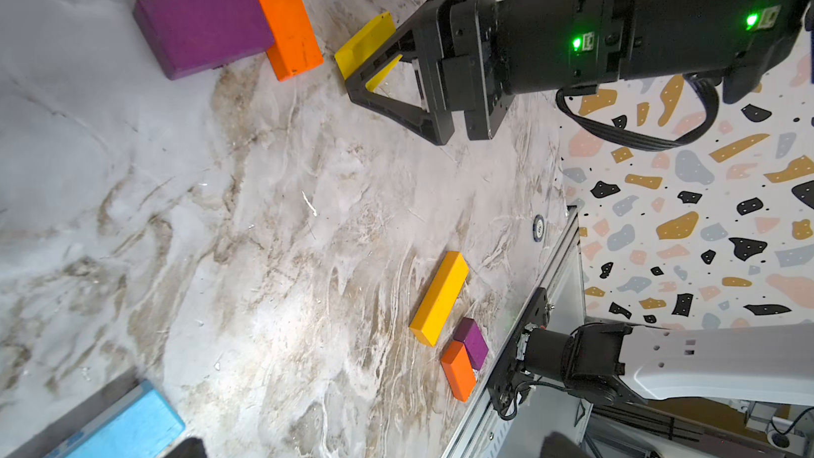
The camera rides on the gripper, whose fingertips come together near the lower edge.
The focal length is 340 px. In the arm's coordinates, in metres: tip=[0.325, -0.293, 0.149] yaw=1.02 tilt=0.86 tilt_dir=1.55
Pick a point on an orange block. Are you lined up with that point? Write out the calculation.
Orange block: at (455, 361)
Going straight down, the gripper lands at: (205, 344)
Gap right in the picture ≈ 0.239 m
Gap up in the picture ≈ -0.068 m
Picture right, in the arm's axes = (cos(yaw), sin(yaw)) = (cos(1.02), sin(1.02)) = (0.523, 0.852)
Picture up, in the arm's axes = (-sin(yaw), cos(yaw)) = (-0.852, 0.523)
Move = gap right * picture right + gap up * picture up = 0.239 * (0.523, 0.852) + (-0.068) * (-0.852, 0.523) = (0.183, 0.168) m
Target = tip + move = (0.325, -0.293) + (0.183, 0.168) = (0.508, -0.125) m
Length of the move = sqrt(0.183^2 + 0.168^2) = 0.248 m
Lined up (within 0.02 m)? 0.248 >= 0.02, so no
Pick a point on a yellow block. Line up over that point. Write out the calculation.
Yellow block: at (441, 296)
Going straight down, the gripper lands at: (205, 344)
Gap right in the picture ≈ 0.209 m
Gap up in the picture ≈ 0.000 m
Picture right, in the arm's axes = (cos(yaw), sin(yaw)) = (cos(1.02), sin(1.02)) = (0.523, 0.852)
Picture up, in the arm's axes = (-sin(yaw), cos(yaw)) = (-0.852, 0.523)
Move = gap right * picture right + gap up * picture up = 0.209 * (0.523, 0.852) + 0.000 * (-0.852, 0.523) = (0.109, 0.178) m
Target = tip + move = (0.325, -0.293) + (0.109, 0.178) = (0.434, -0.115) m
Length of the move = sqrt(0.109^2 + 0.178^2) = 0.209 m
Lined up to begin with (within 0.02 m)? 0.209 >= 0.02, so no
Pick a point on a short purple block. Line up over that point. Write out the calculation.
Short purple block: at (468, 334)
Going straight down, the gripper lands at: (205, 344)
Gap right in the picture ≈ 0.264 m
Gap up in the picture ≈ -0.046 m (as if seen from straight overhead; perspective puts the point's pixel above the landing spot)
Picture right, in the arm's axes = (cos(yaw), sin(yaw)) = (cos(1.02), sin(1.02)) = (0.523, 0.852)
Picture up, in the arm's axes = (-sin(yaw), cos(yaw)) = (-0.852, 0.523)
Move = gap right * picture right + gap up * picture up = 0.264 * (0.523, 0.852) + (-0.046) * (-0.852, 0.523) = (0.177, 0.201) m
Target = tip + move = (0.325, -0.293) + (0.177, 0.201) = (0.502, -0.092) m
Length of the move = sqrt(0.177^2 + 0.201^2) = 0.268 m
Lined up to begin with (within 0.02 m)? 0.268 >= 0.02, so no
